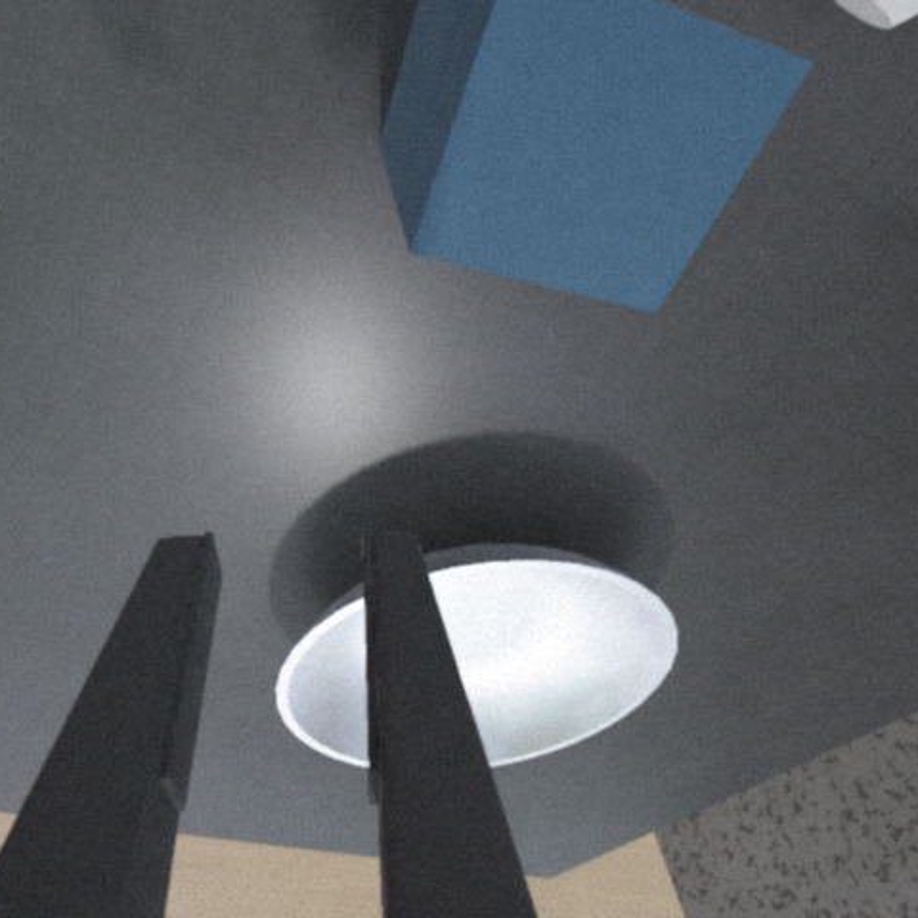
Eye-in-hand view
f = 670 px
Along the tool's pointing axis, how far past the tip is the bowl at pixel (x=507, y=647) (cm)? approx. 6.3 cm
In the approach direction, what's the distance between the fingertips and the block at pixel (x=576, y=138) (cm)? approx. 2.3 cm
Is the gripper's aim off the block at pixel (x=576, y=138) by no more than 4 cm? no
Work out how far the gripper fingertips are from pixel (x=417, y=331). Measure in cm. approx. 7.2 cm
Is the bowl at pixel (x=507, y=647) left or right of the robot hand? right
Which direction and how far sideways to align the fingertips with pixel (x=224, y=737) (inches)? 1.9 in left
